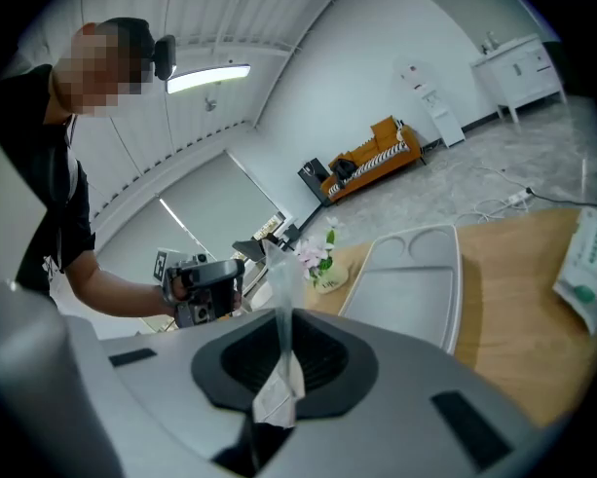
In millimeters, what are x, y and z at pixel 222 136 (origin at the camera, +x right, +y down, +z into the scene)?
(-1671, -2288, 2642)

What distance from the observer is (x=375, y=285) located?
27.6cm

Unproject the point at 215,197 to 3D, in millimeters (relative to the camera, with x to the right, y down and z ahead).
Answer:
(-1705, -870, 2720)

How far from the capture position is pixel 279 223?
3.471 m

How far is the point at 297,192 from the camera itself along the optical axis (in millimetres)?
3644

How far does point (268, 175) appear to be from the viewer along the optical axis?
330.5 centimetres

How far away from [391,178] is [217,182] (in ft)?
10.751

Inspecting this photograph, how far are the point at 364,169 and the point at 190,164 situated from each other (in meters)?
3.292

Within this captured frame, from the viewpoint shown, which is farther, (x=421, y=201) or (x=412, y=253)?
(x=421, y=201)

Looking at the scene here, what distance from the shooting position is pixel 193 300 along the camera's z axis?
8.88 inches

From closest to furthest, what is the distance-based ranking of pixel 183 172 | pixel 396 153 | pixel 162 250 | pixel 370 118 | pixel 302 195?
pixel 162 250
pixel 396 153
pixel 370 118
pixel 183 172
pixel 302 195

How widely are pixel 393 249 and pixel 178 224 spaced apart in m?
3.187

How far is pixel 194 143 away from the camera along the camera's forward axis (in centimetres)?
228.5

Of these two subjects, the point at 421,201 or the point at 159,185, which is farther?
the point at 159,185

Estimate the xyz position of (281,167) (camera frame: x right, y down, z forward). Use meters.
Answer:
(-0.412, -1.811, 3.501)

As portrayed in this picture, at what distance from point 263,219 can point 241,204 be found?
0.590 meters

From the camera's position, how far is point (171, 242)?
2.192 metres

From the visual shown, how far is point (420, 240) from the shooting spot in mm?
259

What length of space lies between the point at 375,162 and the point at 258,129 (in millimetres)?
3079

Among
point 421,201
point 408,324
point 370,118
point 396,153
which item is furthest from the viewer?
point 370,118

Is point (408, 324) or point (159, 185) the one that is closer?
point (408, 324)

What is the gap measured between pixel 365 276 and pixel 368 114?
2844mm

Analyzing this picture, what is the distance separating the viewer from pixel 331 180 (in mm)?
2803
